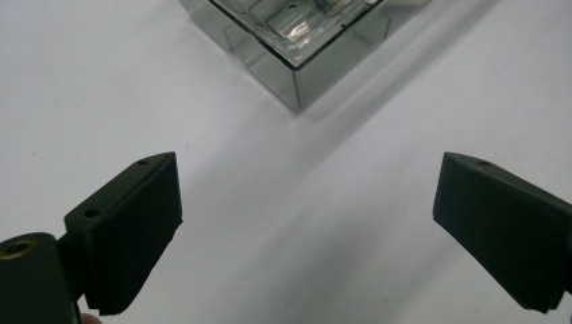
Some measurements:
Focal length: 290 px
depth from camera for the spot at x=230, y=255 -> about 5.6 in
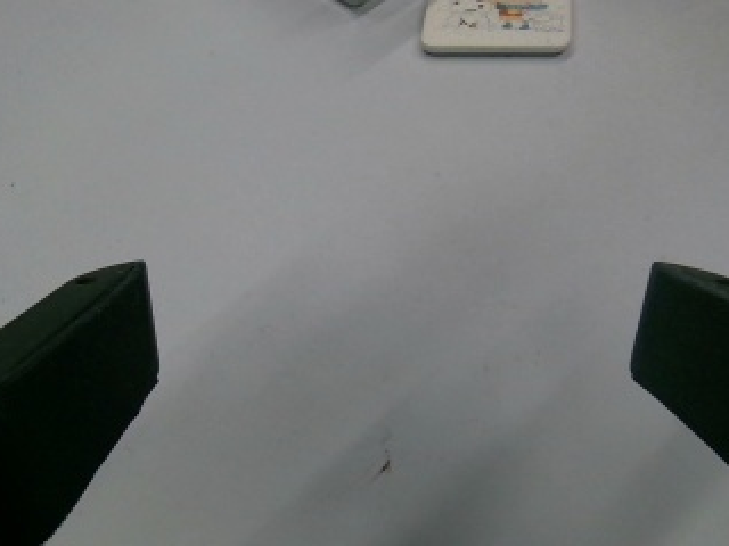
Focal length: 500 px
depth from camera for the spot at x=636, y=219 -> about 6.1 in
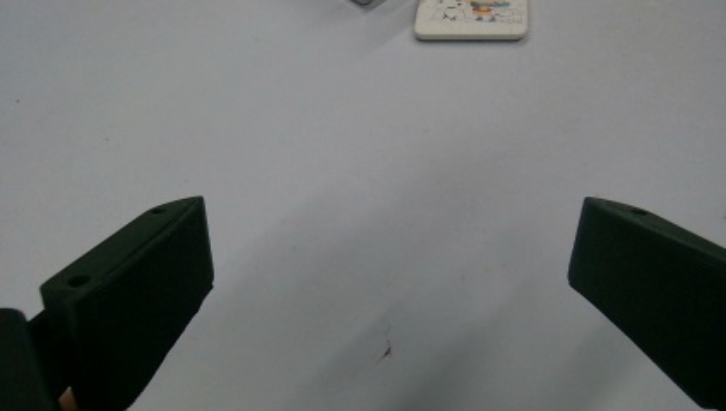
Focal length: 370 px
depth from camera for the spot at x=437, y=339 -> about 5.2 in
